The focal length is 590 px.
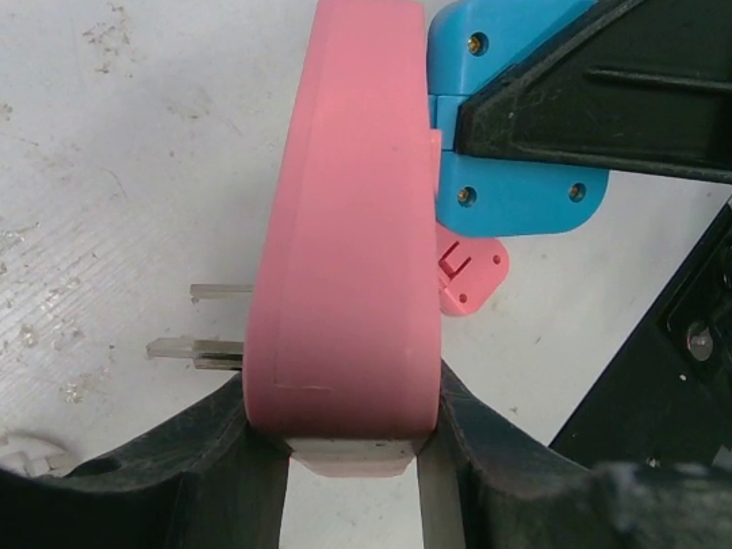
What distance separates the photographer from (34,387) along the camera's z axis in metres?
0.265

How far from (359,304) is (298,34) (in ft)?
0.963

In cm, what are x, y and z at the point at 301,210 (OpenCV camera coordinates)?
(-1.1, -1.1, 10.2)

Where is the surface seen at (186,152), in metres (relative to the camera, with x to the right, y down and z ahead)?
(-0.094, -0.064, 0.308)

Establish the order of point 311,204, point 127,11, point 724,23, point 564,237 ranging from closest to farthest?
point 311,204 < point 724,23 < point 127,11 < point 564,237

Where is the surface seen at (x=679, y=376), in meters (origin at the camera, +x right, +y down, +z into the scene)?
(0.243, 0.079, 0.446)

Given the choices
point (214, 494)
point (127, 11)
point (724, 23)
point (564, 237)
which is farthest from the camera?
point (564, 237)

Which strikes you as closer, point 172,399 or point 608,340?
point 172,399

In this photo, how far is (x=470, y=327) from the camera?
37.0 cm

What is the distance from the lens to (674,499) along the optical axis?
0.104 ft

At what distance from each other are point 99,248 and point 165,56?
0.352ft

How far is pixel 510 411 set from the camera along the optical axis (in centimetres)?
37.7

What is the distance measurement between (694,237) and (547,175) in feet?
1.229

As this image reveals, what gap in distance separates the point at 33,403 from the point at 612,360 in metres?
0.366

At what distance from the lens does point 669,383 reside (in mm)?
440

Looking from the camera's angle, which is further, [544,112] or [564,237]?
[564,237]

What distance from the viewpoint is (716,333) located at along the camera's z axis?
1.497 ft

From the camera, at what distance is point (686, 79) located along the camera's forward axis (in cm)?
15.2

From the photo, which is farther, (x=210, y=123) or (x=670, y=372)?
(x=670, y=372)

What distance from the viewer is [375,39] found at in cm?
13.7

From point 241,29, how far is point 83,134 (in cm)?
10.5

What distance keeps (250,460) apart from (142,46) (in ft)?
0.895

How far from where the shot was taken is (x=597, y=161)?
15.8cm
